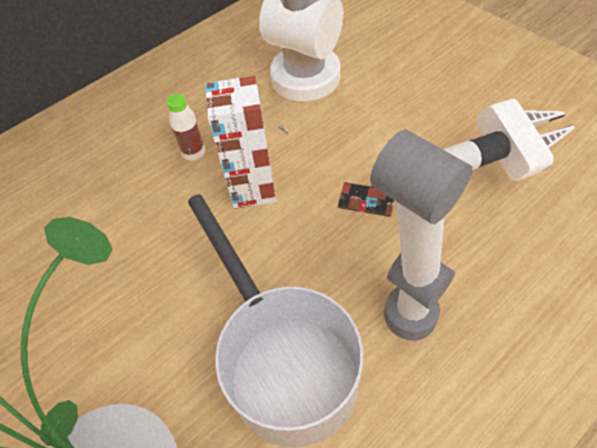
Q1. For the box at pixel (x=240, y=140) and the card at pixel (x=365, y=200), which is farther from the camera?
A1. Out of the box at pixel (x=240, y=140) and the card at pixel (x=365, y=200), the one further from the camera is the card.

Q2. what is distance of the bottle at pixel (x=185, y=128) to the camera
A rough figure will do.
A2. From the viewpoint of this photo, the bottle at pixel (x=185, y=128) is 33 in away.

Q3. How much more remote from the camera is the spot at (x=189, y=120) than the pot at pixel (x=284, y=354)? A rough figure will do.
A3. Subtracting the depth of the pot at pixel (x=284, y=354) from that of the spot at (x=189, y=120) gives 6 in.

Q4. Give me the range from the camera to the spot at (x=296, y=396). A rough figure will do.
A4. The depth of the spot at (x=296, y=396) is 26 in.

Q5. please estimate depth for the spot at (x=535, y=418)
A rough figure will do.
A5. In this image, the depth of the spot at (x=535, y=418) is roughly 25 in.

